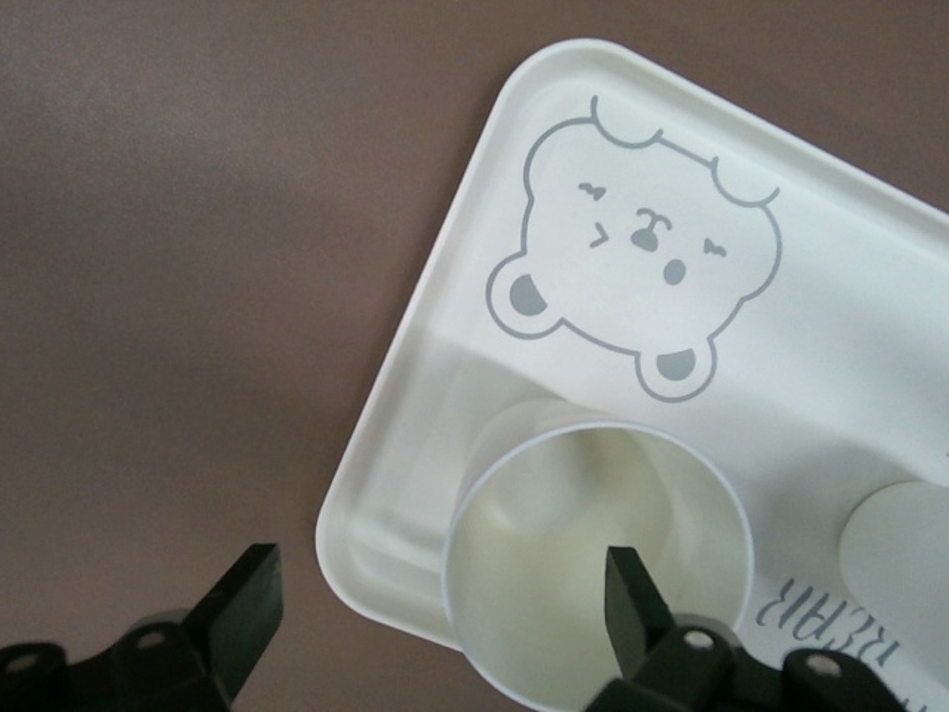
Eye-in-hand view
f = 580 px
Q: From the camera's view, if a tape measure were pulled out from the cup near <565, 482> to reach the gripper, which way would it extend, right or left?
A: Left
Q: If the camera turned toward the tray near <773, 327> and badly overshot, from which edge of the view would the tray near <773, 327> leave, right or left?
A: Left
